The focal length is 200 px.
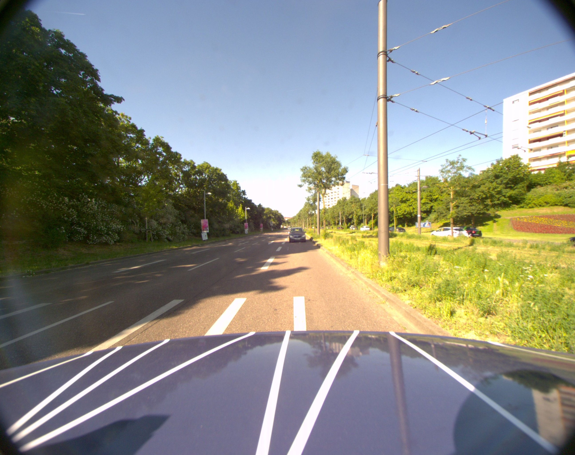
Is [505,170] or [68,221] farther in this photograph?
[505,170]

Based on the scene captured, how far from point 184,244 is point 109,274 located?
12.5 m

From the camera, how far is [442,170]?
19308 millimetres

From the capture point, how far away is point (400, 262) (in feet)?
20.7

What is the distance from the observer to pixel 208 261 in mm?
10816

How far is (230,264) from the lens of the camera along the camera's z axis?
31.3 feet

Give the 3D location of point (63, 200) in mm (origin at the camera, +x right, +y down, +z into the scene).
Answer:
(-15403, -1992, 13800)

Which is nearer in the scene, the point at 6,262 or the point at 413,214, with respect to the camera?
the point at 6,262

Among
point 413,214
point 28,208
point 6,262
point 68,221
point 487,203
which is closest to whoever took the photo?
point 6,262

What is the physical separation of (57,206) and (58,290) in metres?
11.6

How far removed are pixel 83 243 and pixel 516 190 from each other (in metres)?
57.1

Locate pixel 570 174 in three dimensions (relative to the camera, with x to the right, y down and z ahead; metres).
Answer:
(49.84, -9.78, 35.76)

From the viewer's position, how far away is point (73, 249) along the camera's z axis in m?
12.8

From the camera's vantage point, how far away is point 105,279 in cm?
737

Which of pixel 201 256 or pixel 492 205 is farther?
pixel 492 205

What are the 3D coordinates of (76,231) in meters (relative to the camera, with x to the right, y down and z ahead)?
(-14.07, 0.09, 13.39)

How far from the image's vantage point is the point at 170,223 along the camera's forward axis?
79.6 ft

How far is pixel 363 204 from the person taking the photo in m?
40.1

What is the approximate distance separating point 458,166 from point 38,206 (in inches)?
1266

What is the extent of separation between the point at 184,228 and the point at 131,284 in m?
22.8

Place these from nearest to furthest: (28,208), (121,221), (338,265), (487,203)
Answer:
(338,265) → (28,208) → (121,221) → (487,203)

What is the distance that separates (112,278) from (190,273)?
2691 mm

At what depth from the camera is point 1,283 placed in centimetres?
716
